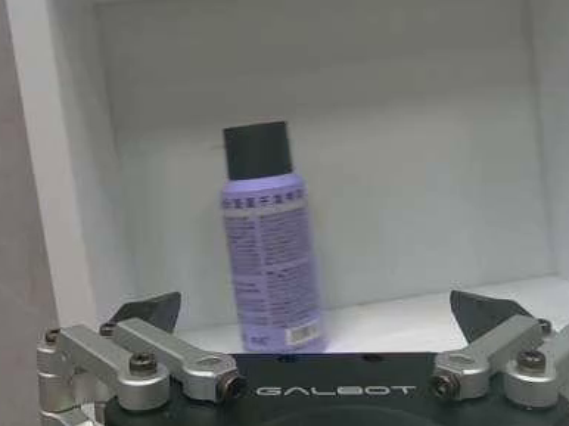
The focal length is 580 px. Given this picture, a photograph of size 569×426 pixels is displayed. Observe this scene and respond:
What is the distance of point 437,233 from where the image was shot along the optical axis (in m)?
0.34

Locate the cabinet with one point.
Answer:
(432,325)

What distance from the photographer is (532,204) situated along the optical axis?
0.34 metres

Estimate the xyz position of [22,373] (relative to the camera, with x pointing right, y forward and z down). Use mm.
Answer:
(-158, 356, 96)

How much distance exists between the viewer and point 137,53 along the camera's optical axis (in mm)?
321

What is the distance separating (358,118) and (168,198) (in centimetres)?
11.8

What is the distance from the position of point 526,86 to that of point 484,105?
2.8 cm

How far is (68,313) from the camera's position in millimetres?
258

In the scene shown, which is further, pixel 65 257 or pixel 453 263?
pixel 453 263

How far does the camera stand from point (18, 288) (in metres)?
0.34

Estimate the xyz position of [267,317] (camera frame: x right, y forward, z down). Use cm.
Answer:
(-0.8, 28.5, 5.0)

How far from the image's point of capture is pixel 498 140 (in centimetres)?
33.8

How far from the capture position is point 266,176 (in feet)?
0.91

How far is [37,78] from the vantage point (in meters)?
0.24

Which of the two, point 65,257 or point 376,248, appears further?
point 376,248

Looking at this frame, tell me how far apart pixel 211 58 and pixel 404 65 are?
11.1 centimetres
